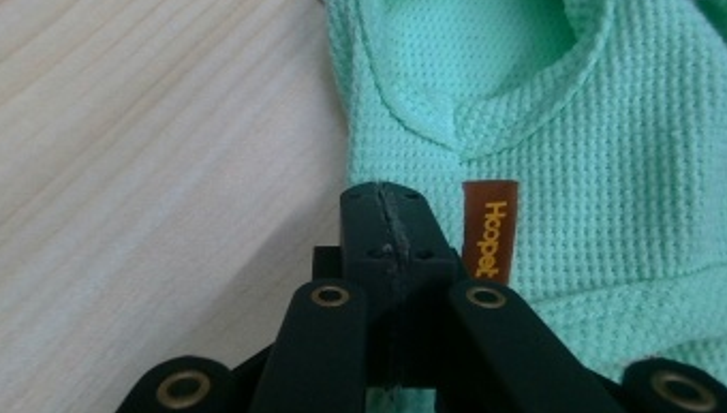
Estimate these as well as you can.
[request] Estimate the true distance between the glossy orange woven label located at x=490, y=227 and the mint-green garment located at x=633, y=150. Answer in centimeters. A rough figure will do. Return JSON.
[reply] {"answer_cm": 4}
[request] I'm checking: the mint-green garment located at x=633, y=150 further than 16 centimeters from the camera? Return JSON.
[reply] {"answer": false}
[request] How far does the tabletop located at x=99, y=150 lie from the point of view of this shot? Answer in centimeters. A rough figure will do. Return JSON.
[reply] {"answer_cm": 11}
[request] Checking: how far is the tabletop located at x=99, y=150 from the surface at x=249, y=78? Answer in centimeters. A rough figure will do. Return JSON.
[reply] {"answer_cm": 4}
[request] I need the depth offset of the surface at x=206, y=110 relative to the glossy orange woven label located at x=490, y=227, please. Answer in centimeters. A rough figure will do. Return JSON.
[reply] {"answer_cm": 2}
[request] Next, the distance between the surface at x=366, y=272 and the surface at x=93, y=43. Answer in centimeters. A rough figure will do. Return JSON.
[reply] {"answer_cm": 10}
